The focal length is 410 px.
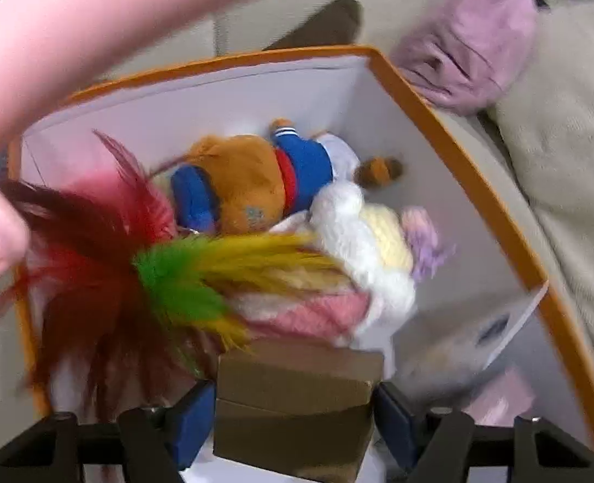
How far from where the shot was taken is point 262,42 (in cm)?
36.7

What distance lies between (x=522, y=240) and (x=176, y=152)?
19.6cm

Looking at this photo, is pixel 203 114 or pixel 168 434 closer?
pixel 168 434

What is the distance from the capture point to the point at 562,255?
307 millimetres

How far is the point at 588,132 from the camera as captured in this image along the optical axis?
0.297 m

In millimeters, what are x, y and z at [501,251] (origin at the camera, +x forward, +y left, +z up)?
(189, -103, -3)

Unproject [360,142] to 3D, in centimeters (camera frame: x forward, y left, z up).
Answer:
(26.8, -4.2, 6.7)

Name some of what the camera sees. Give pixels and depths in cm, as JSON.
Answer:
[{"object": "feather toy", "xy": [173, 275], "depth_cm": 15.8}, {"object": "small brown cardboard box", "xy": [299, 406], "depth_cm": 12.3}, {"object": "storage box", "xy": [463, 155], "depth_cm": 19.8}, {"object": "white crocheted doll", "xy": [364, 248], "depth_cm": 19.5}]

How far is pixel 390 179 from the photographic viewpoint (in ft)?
0.787

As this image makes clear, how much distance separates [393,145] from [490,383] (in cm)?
14.8

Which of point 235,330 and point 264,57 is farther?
point 264,57

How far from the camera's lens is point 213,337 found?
14.6 centimetres

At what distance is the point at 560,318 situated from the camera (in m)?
0.159

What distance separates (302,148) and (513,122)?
243mm

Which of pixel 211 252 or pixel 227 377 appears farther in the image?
pixel 211 252

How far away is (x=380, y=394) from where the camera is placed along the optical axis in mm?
119

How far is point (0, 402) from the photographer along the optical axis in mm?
189

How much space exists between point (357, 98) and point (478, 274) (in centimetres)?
13.7
